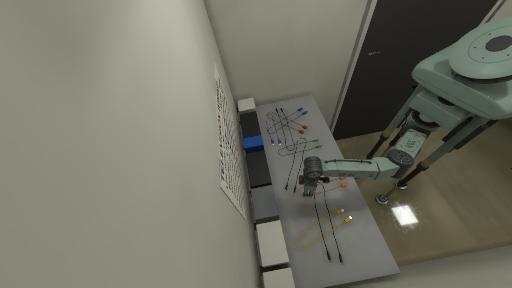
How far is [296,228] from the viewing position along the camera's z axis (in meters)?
0.956

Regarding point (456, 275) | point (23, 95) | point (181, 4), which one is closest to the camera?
point (23, 95)

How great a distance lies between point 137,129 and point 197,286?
0.747ft

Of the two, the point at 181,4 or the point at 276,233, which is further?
the point at 276,233

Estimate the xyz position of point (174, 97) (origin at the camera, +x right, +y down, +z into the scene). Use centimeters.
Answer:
(-13.8, -7.9, 31.8)

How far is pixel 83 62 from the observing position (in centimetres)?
15.1

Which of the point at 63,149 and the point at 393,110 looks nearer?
the point at 63,149

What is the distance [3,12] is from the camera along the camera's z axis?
10.5 centimetres

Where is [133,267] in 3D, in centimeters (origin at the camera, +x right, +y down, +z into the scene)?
(-10.3, 10.4, 15.8)

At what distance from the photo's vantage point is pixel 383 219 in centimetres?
161.9

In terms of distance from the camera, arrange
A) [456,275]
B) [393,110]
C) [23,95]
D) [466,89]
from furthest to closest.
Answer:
1. [393,110]
2. [466,89]
3. [456,275]
4. [23,95]

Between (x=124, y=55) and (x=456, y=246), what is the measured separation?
2.277 metres

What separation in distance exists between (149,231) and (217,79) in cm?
73.4

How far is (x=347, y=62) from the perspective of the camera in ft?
4.292

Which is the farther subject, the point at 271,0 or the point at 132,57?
the point at 271,0

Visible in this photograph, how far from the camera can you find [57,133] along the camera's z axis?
0.394 ft

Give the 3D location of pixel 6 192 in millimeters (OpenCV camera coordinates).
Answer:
(-121, 23, 91)

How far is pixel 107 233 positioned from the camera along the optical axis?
0.462 feet

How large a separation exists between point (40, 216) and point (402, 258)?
2.022 metres

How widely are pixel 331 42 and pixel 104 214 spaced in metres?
1.368

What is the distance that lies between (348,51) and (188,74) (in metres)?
1.205

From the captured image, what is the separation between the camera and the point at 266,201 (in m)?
0.952

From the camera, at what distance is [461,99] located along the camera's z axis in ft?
2.534
